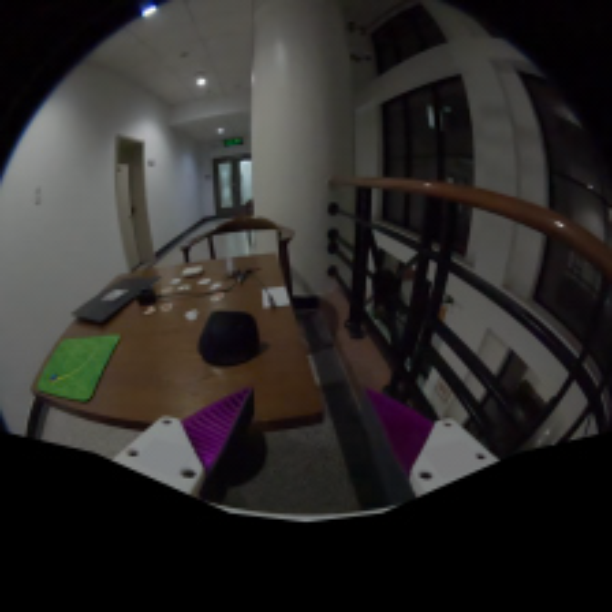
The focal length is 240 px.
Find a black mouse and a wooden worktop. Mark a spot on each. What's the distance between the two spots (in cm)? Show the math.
Black mouse: pixel (228, 337), depth ≈ 35.8 cm
Wooden worktop: pixel (151, 378), depth ≈ 32.3 cm
Offset across the image ≈ 15.3 cm
Depth offset = 35.8 - 32.3 = 3.5 cm
Straight-line distance = sqrt(offset across the image^2 + depth offset^2) = sqrt(15.3^2 + 3.5^2) = 15.7 cm
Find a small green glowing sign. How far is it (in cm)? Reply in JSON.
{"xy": [233, 140], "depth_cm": 526.7}
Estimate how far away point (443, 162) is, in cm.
337.6
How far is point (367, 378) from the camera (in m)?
1.158
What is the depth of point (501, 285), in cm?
237.3
